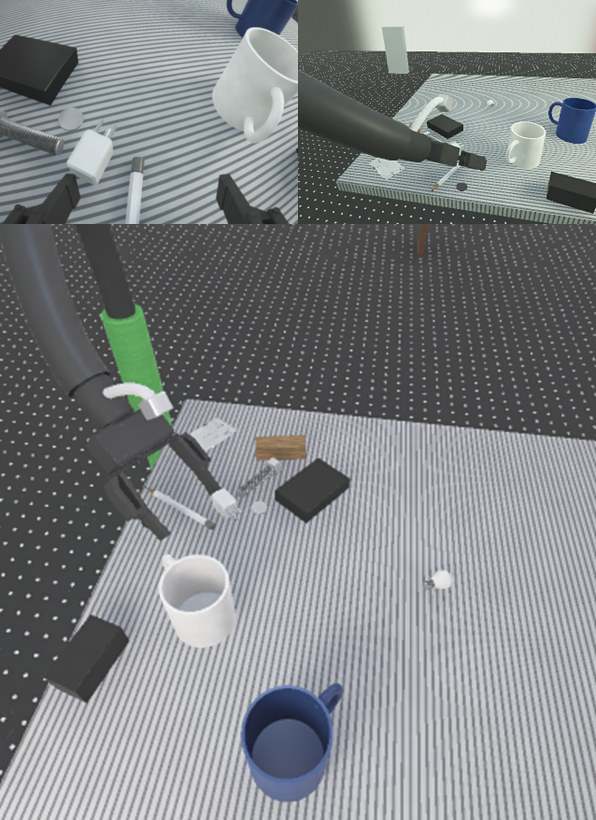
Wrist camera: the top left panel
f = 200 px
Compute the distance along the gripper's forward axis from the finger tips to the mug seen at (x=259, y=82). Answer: 3.9 centimeters.
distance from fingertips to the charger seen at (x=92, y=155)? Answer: 4.7 centimeters.
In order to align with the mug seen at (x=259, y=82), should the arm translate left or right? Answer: Right.
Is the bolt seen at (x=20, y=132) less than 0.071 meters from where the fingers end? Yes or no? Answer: No.
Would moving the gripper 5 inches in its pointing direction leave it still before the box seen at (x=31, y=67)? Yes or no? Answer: No.
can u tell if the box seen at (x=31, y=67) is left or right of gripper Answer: Left.
